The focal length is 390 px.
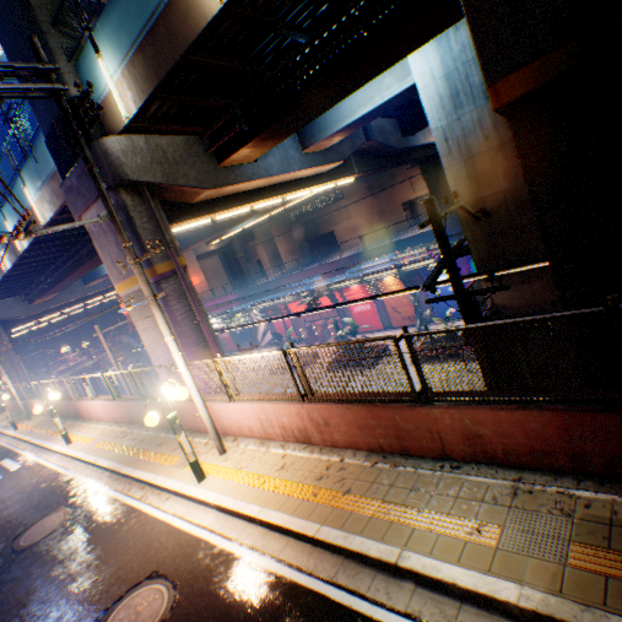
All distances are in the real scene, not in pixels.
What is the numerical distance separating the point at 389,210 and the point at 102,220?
1885 inches

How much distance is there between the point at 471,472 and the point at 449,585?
1.80 m

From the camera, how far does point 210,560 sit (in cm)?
649

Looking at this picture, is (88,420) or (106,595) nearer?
(106,595)

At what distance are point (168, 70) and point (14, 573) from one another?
1236 centimetres

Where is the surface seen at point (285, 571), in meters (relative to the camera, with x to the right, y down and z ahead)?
(-0.40, 3.79, 5.74)

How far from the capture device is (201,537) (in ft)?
23.4

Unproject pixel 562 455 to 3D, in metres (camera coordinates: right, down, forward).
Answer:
(3.22, 1.86, 5.30)

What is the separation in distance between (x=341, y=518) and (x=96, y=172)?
8322mm

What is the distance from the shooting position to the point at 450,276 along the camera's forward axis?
742 centimetres

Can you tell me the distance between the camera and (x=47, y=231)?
7.41 metres

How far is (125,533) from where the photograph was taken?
321 inches

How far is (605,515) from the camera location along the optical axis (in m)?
4.67

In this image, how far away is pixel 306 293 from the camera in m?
24.0

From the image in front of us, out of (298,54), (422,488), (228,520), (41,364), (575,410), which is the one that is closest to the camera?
(575,410)

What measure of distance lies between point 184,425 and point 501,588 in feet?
31.3

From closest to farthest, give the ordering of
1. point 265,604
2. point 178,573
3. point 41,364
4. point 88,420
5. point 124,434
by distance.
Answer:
point 265,604, point 178,573, point 124,434, point 88,420, point 41,364

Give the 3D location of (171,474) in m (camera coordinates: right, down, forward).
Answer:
(-3.48, 4.02, 9.52)

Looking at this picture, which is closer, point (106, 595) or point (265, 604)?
point (265, 604)

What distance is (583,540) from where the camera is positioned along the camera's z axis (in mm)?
4481

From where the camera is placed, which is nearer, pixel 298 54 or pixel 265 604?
pixel 265 604

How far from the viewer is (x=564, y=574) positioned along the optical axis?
13.8 ft

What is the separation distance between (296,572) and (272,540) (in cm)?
85
